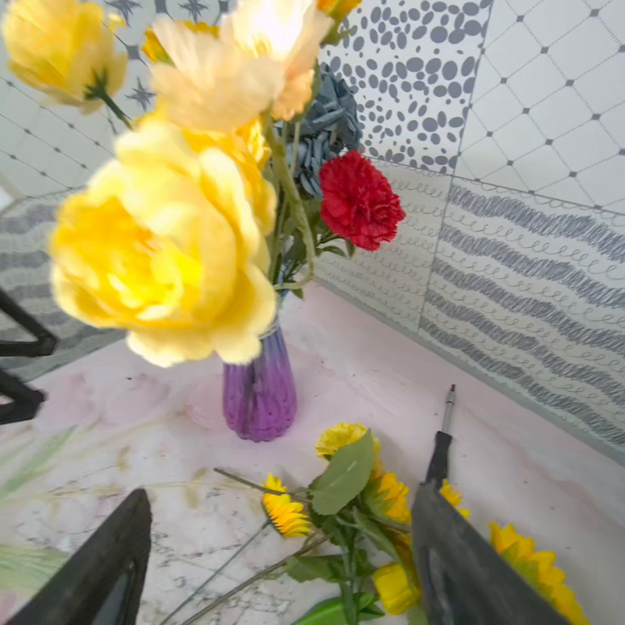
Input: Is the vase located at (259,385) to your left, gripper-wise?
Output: yes
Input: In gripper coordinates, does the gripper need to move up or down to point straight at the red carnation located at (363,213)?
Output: up
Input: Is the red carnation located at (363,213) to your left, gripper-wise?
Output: no
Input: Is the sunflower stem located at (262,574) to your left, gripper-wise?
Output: yes
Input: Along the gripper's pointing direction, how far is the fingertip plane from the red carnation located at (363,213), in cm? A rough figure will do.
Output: 19 cm
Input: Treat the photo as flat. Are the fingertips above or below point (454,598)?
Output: above
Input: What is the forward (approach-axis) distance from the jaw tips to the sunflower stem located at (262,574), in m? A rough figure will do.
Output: 0.14 m
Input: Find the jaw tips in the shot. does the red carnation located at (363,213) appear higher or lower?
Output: higher
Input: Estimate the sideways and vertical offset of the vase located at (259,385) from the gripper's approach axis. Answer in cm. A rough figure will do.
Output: 2 cm left, 18 cm down
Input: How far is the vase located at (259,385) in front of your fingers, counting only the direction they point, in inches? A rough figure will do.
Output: 11 in
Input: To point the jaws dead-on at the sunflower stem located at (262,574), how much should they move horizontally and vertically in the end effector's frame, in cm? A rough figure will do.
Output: 2 cm left, 30 cm down
